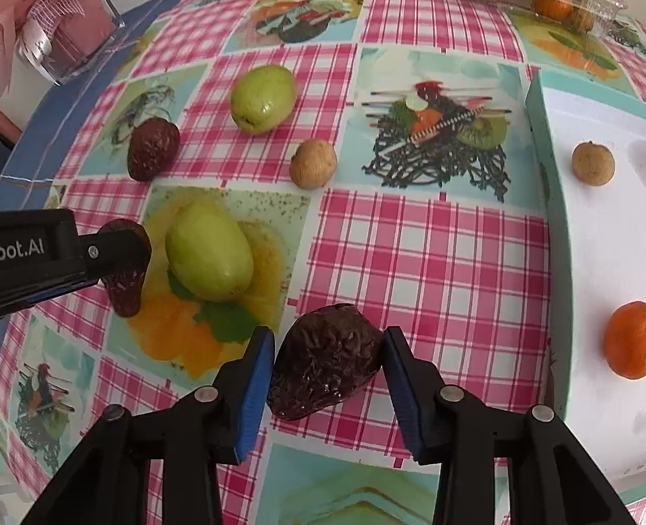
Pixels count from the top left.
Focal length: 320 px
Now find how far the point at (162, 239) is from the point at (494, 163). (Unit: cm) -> about 19.7 cm
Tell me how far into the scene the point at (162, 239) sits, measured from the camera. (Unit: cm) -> about 17.5 cm
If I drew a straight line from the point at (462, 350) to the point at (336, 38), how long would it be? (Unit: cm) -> about 22.4 cm
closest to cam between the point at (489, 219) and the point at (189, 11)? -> the point at (489, 219)
